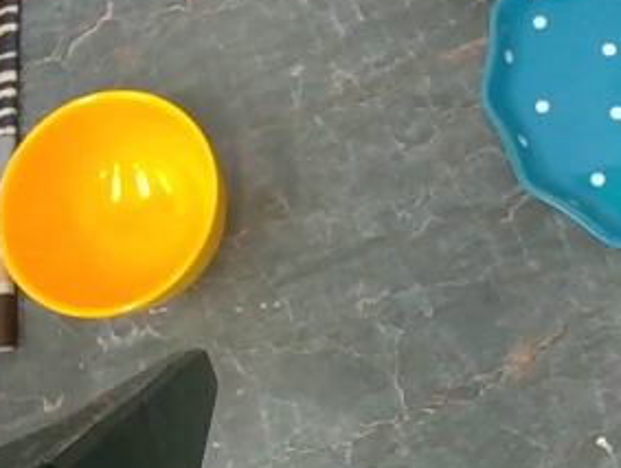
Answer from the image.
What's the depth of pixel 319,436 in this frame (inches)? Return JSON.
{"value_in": 16.9}
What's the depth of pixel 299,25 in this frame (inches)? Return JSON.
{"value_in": 19.4}
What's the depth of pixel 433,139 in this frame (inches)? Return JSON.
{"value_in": 17.9}
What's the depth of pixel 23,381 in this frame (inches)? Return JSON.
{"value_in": 19.0}
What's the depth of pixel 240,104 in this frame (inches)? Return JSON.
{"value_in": 19.3}
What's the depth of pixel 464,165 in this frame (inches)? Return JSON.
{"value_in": 17.5}
